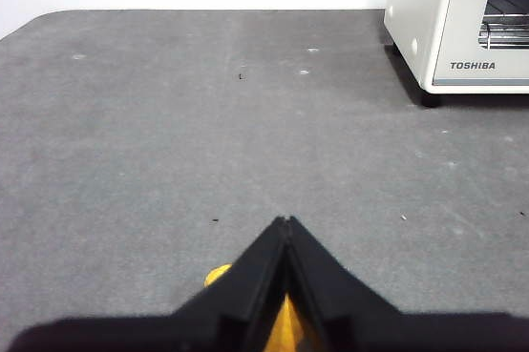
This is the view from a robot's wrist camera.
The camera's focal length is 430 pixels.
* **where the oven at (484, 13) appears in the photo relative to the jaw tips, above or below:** above
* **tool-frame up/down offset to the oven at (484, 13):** 45 millimeters up
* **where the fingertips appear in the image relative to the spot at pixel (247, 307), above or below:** above
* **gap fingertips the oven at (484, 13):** 330 millimeters
